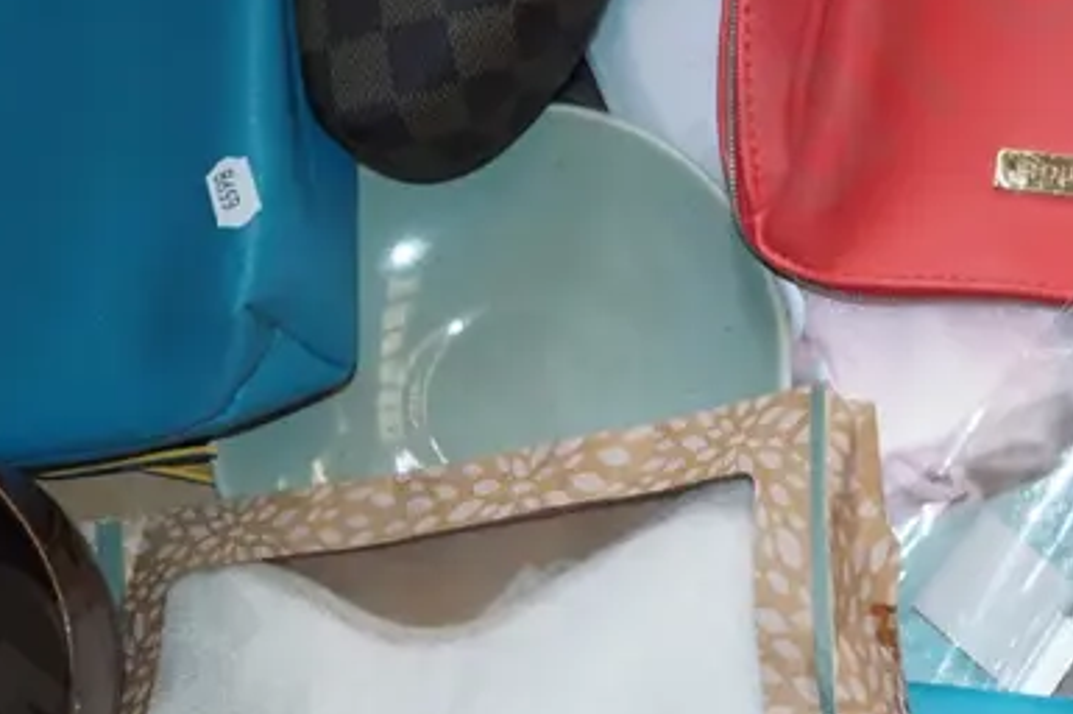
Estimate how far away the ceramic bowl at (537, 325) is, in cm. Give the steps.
Edges: (212, 460), (790, 336)
Real size ≈ 15.0 cm
Apparent size = √((790 − 212)² + (460 − 336)²) = 591 px
Focal length ≈ 2960 px
Depth = focal length × real size / apparent size = 2960 × 15.0 / 591 = 75.1 cm
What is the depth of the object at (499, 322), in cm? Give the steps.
Edges: (212, 447), (789, 326)
Real size ≈ 15.0 cm
Apparent size = √((789 − 212)² + (447 − 326)²) = 590 px
Depth = focal length × real size / apparent size = 2960 × 15.0 / 590 = 75.3 cm
